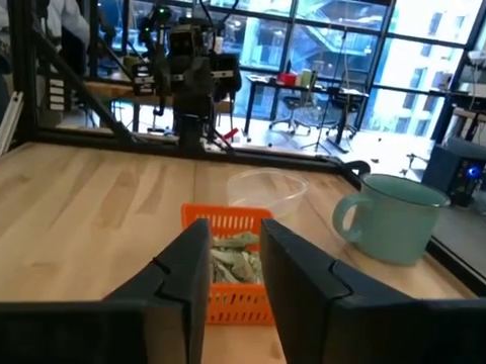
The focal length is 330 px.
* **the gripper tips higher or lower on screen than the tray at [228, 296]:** higher
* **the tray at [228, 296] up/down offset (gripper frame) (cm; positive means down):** 14.1
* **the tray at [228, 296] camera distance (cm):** 28.8
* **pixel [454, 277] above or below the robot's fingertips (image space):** below
